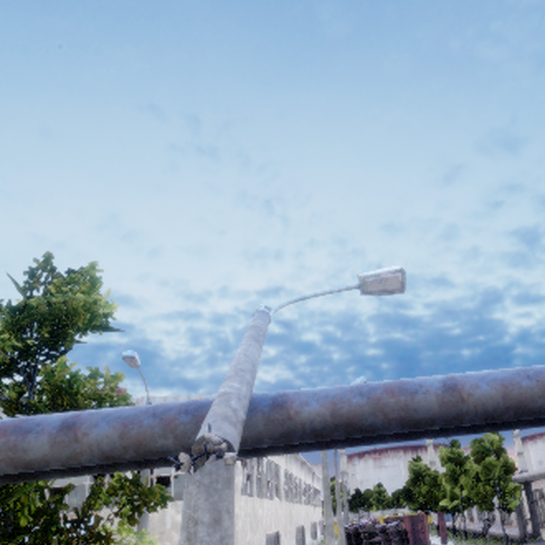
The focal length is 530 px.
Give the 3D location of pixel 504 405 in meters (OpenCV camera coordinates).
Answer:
(2.53, 1.47, 5.35)

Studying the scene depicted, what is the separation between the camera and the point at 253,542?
2867cm

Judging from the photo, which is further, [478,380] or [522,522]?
[522,522]

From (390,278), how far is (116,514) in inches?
293

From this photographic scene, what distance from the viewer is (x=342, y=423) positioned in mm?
5565

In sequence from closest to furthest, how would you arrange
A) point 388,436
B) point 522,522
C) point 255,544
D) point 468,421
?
point 468,421 < point 388,436 < point 255,544 < point 522,522

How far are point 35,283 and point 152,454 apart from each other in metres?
8.76

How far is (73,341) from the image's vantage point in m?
11.2

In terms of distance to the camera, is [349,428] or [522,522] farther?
[522,522]

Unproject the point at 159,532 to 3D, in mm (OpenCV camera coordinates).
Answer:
(-5020, 12335, 25848)

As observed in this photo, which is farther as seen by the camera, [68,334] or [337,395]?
[68,334]

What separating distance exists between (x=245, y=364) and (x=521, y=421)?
3504 mm

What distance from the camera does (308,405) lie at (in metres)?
5.66

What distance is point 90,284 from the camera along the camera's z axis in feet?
40.2

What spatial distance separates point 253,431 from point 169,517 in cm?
2315

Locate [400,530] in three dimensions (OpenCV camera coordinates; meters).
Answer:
(11.97, 24.04, 46.77)

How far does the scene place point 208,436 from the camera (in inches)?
178

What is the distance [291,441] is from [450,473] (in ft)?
173

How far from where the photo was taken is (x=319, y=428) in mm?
5605

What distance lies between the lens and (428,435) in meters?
6.36

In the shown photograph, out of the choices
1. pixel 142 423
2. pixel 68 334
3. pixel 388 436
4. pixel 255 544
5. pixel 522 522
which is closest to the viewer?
pixel 142 423

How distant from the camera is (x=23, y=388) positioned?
1255 cm

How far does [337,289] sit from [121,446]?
14.9 ft
